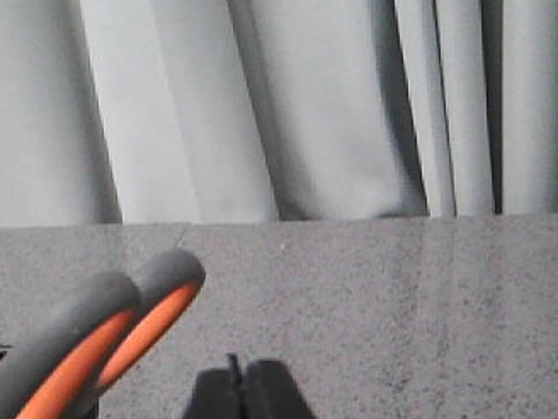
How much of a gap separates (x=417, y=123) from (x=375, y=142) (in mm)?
43

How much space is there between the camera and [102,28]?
0.62 meters

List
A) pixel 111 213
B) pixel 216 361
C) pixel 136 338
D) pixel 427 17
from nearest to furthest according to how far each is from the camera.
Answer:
pixel 136 338
pixel 216 361
pixel 427 17
pixel 111 213

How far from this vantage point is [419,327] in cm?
48.0

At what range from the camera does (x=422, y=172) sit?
0.65m

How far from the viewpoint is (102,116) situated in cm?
65.7

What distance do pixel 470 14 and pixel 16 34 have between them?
1.120 ft

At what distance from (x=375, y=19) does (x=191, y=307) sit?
10.22 inches

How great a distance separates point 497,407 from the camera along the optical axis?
404mm

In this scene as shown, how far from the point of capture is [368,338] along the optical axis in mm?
475

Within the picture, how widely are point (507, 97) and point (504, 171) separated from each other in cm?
5.7

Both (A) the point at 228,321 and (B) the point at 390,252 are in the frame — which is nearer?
(A) the point at 228,321

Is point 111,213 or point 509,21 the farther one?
point 111,213

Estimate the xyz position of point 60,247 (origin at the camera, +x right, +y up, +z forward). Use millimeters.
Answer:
(-169, -30, 638)

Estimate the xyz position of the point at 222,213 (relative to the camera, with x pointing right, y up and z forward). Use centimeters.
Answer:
(-4.6, -0.3, 66.5)

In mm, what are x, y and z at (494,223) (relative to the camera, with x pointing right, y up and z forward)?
(153, -10, 602)

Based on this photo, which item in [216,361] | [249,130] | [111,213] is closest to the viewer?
[216,361]

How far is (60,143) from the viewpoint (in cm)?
67.2

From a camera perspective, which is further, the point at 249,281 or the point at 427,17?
the point at 427,17

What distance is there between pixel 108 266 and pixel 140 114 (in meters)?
0.12

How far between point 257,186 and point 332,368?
243 millimetres

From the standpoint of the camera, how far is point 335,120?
2.166 ft

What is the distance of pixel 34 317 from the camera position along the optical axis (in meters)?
0.53
